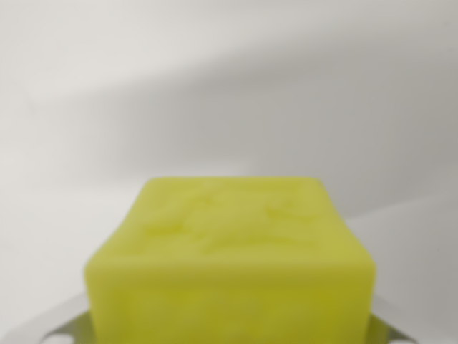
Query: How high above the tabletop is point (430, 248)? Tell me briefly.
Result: It's 0 mm up.
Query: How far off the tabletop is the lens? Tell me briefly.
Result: It's 167 mm up.
